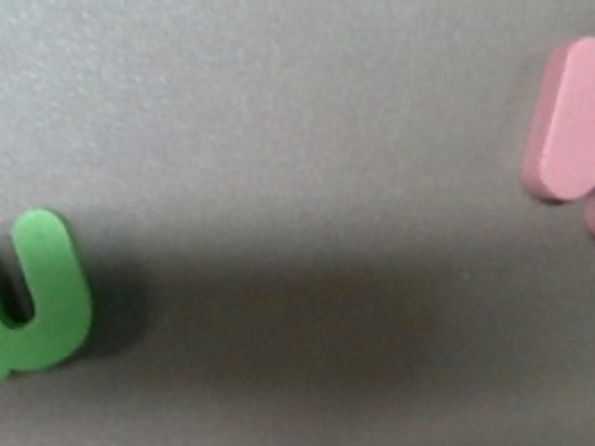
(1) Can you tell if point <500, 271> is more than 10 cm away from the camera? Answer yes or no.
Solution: Yes.
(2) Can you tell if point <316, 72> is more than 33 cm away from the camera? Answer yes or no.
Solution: No.
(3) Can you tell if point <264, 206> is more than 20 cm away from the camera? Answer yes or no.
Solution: No.
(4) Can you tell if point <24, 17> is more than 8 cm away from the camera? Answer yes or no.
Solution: Yes.
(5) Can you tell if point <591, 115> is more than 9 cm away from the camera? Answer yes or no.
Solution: Yes.
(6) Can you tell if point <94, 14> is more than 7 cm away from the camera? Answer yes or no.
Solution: Yes.
